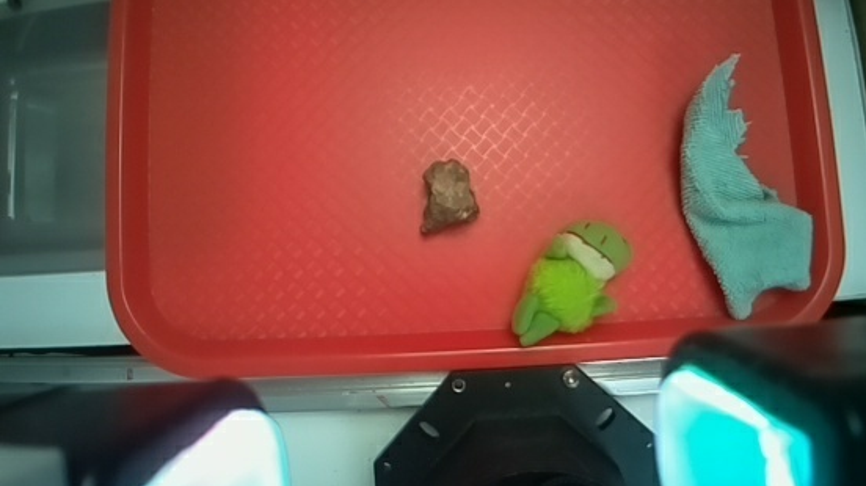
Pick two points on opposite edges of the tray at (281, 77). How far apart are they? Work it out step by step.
Physical span ≈ 40.5 cm
Edge pixels: (108, 123), (824, 88)
Span in pixels = sqrt((824 - 108)^2 + (123 - 88)^2) = 717 px
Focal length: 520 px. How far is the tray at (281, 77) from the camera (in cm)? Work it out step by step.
Distance from the camera = focal length * physical span / span in pixels = 520 * 40.5 / 717 = 29.4 cm
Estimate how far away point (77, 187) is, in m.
0.289
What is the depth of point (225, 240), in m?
0.286
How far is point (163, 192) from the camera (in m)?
0.287
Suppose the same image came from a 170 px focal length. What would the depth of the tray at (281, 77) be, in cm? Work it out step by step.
Distance from the camera = focal length * physical span / span in pixels = 170 * 40.5 / 717 = 9.6 cm
